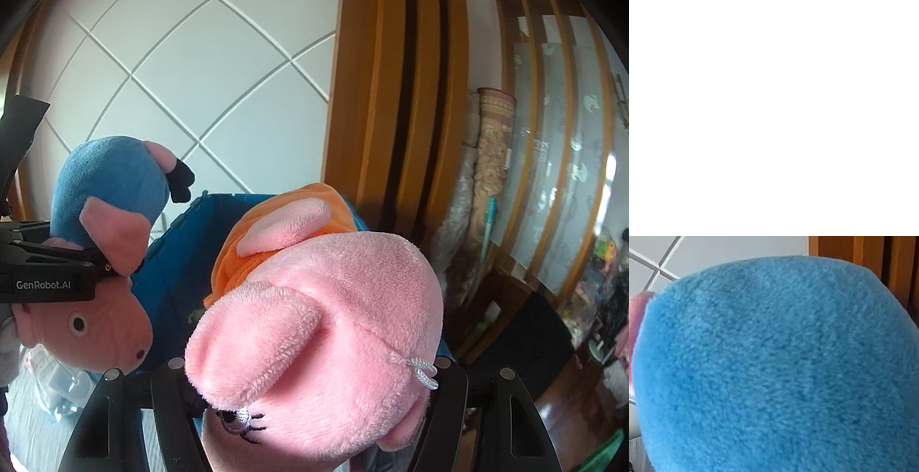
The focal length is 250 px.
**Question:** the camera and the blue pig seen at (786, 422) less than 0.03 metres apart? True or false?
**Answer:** false

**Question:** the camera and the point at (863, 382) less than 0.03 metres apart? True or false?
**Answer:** false

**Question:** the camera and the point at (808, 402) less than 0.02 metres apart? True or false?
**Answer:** false

